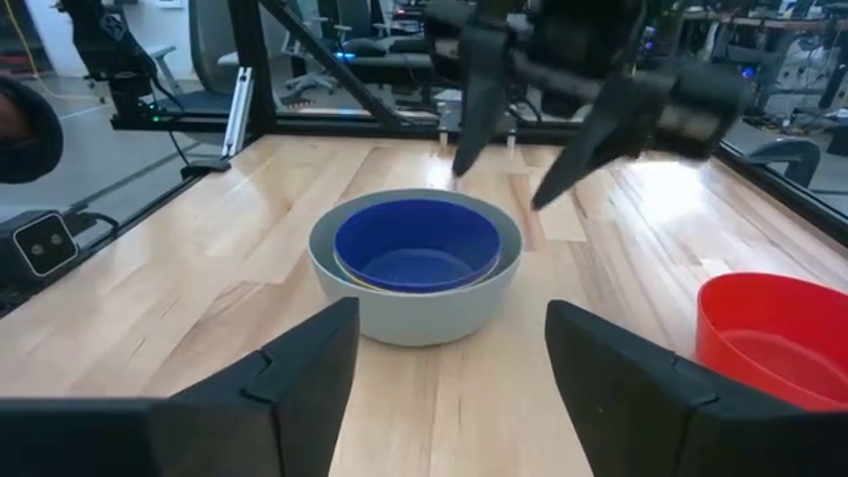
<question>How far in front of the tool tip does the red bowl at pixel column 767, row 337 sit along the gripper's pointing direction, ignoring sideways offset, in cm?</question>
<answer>16.2</answer>
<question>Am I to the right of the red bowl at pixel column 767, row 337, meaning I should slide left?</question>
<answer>Nope.</answer>
